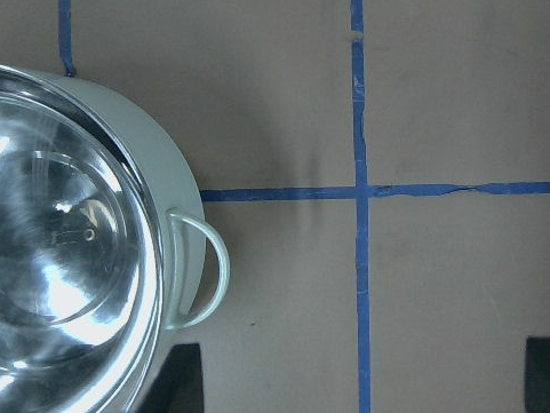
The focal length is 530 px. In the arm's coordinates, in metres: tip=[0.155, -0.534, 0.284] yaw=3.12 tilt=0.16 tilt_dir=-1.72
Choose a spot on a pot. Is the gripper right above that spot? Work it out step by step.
Pot: pixel (80, 229)
Where the gripper would land: (329, 245)
Error right in the picture ≈ -0.191 m
Error up in the picture ≈ 0.020 m
Picture right, in the arm's axes = (cos(yaw), sin(yaw)) = (cos(3.12), sin(3.12)) = (-1.000, 0.022)
Picture up, in the arm's axes = (-sin(yaw), cos(yaw)) = (-0.022, -1.000)
Move = error right * picture right + error up * picture up = -0.191 * (-1.000, 0.022) + 0.020 * (-0.022, -1.000) = (0.191, -0.024) m
New position = tip + move = (0.155, -0.534) + (0.191, -0.024) = (0.346, -0.558) m
Distance to move = sqrt(0.191^2 + (-0.024)^2) = 0.193 m
Lined up (within 0.02 m)? 0.193 >= 0.02, so no
